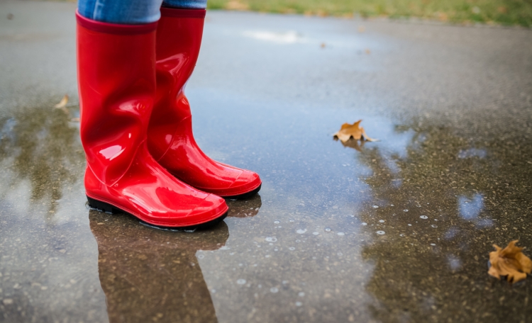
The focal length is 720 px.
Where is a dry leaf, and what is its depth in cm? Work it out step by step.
Position in the image: (352, 132)
Edges: (333, 134), (377, 139)
Apparent span = √((377 - 333)² + (139 - 134)²) = 44 px
Physical span ≈ 11.0 cm
Depth = focal length × physical span / apparent span = 720 × 11.0 / 44 = 180.0 cm
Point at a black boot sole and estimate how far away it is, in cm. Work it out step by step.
Position in the image: (116, 210)
Edges: (89, 206), (223, 220)
Apparent span = √((223 - 89)² + (220 - 206)²) = 135 px
Physical span ≈ 24.7 cm
Depth = focal length × physical span / apparent span = 720 × 24.7 / 135 = 131.7 cm
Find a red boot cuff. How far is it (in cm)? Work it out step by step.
Position in the image: (114, 26)
Edges: (77, 23), (156, 28)
Apparent span = √((156 - 77)² + (28 - 23)²) = 79 px
Physical span ≈ 12.7 cm
Depth = focal length × physical span / apparent span = 720 × 12.7 / 79 = 115.7 cm
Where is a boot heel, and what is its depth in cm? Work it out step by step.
Position in the image: (103, 206)
Edges: (86, 199), (124, 212)
Apparent span = √((124 - 86)² + (212 - 199)²) = 40 px
Physical span ≈ 7.4 cm
Depth = focal length × physical span / apparent span = 720 × 7.4 / 40 = 133.2 cm
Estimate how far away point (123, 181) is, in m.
1.284
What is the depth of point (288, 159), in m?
1.621
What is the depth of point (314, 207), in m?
1.370
